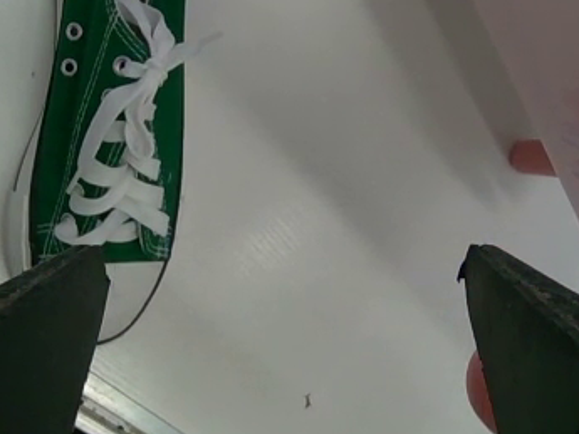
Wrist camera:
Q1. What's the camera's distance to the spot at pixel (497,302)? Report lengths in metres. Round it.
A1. 0.13

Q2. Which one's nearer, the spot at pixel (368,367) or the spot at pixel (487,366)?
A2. spot at pixel (487,366)

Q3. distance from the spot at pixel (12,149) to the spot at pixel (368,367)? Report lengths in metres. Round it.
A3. 0.33

